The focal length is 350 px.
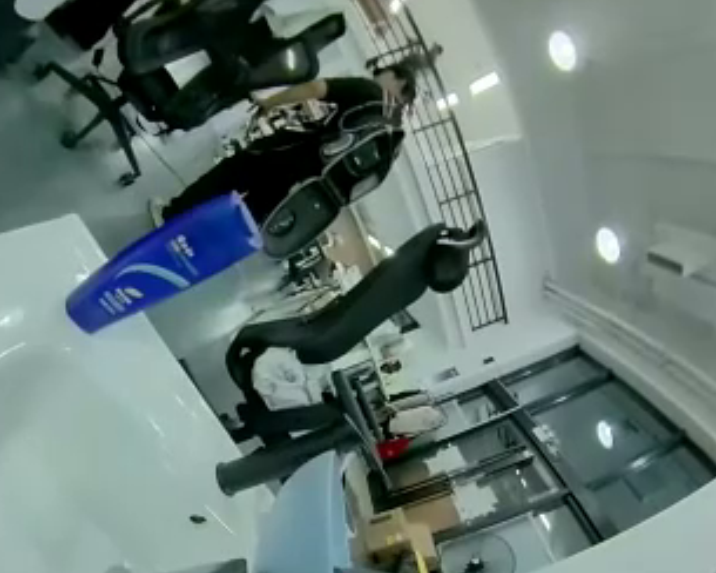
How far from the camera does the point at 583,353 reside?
578.5 cm

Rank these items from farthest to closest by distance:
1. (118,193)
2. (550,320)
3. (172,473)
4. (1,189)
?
(550,320)
(118,193)
(1,189)
(172,473)

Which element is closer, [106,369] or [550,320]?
[106,369]

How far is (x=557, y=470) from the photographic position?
3.99m

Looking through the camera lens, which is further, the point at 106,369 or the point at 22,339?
the point at 106,369

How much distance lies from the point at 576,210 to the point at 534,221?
29.32 inches

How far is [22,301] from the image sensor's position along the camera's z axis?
0.674 feet

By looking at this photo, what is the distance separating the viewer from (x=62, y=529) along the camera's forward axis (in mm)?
207

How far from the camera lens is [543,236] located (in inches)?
242.47

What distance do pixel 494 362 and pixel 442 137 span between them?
356.5 cm

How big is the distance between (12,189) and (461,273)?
1.42 meters

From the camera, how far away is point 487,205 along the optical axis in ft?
19.54

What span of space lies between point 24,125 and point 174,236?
1.31m

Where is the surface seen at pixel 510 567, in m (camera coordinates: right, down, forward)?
(1.751, 2.710, 2.883)

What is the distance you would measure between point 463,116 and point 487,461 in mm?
5023

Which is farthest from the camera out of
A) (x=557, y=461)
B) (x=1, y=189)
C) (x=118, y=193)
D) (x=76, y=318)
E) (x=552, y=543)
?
(x=557, y=461)

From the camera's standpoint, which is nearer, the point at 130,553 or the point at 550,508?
the point at 130,553

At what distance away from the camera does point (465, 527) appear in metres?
3.59

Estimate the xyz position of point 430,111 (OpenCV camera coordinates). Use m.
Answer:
(1.131, -2.644, 5.515)

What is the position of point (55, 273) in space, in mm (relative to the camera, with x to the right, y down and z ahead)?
(-262, -29, 252)

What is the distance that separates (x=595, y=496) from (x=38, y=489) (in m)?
5.08

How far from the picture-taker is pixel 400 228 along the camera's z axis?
5958 millimetres

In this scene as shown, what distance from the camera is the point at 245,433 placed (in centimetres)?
100.3
